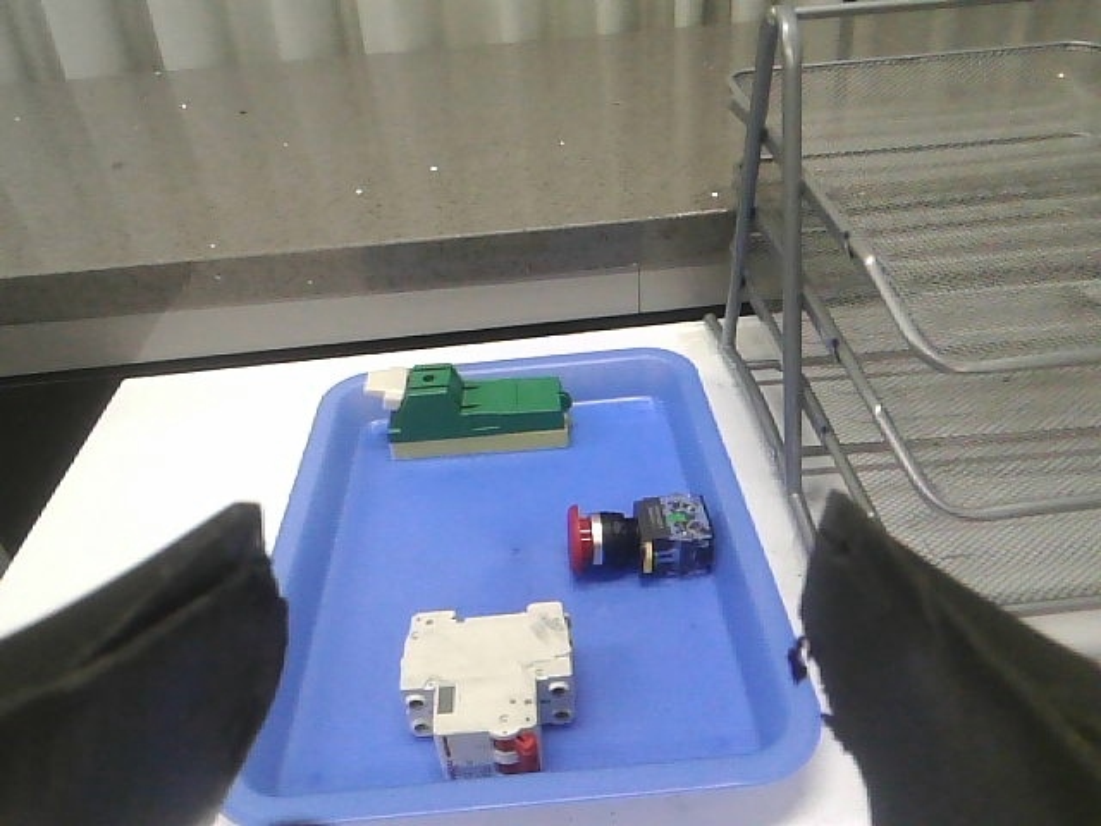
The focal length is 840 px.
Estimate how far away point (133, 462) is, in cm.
58.3
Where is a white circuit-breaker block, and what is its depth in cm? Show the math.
Pixel: (487, 680)
Endpoints: (403, 698), (573, 684)
Size in pixels = √((573 − 403)² + (698 − 684)²) = 171 px
Physical size ≈ 7.4 cm
Depth = focal length × physical size / size in pixels = 840 × 7.4 / 171 = 36.4 cm
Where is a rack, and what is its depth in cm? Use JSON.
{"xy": [919, 190], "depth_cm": 48.8}
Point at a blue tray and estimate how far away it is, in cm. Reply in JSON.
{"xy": [690, 704], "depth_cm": 39.4}
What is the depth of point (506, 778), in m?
0.343
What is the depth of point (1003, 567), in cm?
44.7
